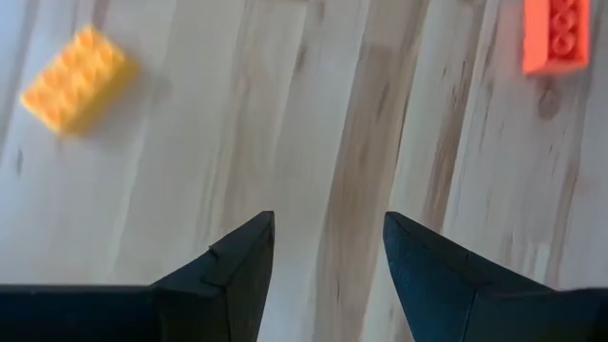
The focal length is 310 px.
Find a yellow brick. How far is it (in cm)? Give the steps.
Position in the image: (85, 76)
Opposite edges: (44, 122), (114, 44)
Apparent span = √((114 − 44)² + (122 − 44)²) = 105 px
Actual span ≈ 6.5 cm
Depth = focal length × actual span / apparent span = 310 × 6.5 / 105 = 19.2 cm
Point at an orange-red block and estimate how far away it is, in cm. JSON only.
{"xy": [556, 43], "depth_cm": 21.4}
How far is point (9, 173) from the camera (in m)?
0.21
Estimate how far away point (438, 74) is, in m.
0.23
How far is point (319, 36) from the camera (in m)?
0.23
